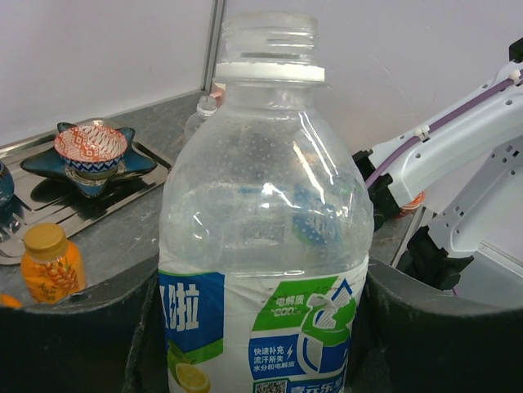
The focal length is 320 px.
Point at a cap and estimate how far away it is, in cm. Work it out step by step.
Position in the image: (44, 241)
Edges: (40, 223), (50, 259)
Size in the image = √((50 − 40)² + (259 − 223)²) = 37 px
Real size ≈ 4.3 cm
Distance = focal length × real size ÷ size in the image = 320 × 4.3 ÷ 37 = 37.2 cm
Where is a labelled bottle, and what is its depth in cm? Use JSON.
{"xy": [267, 223], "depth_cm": 7.8}
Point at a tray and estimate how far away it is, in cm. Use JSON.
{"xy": [42, 200], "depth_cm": 53.5}
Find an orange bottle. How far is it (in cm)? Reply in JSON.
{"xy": [51, 266], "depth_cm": 36.8}
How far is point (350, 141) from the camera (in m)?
0.854
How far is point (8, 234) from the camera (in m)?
0.474
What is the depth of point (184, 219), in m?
0.081
